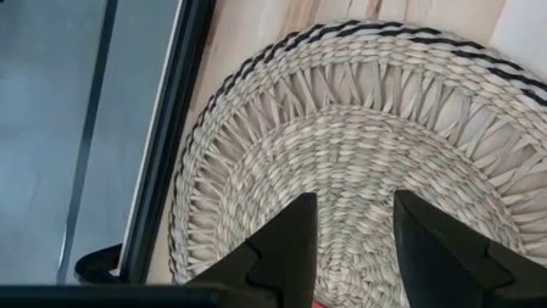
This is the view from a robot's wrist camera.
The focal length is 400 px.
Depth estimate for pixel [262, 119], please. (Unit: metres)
~0.317m
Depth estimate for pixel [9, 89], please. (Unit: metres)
~2.439m
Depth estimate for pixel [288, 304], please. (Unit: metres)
~0.066m
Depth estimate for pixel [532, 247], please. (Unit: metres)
~0.215m
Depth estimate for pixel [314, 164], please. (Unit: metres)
~0.294m
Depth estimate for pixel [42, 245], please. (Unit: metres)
~2.384m
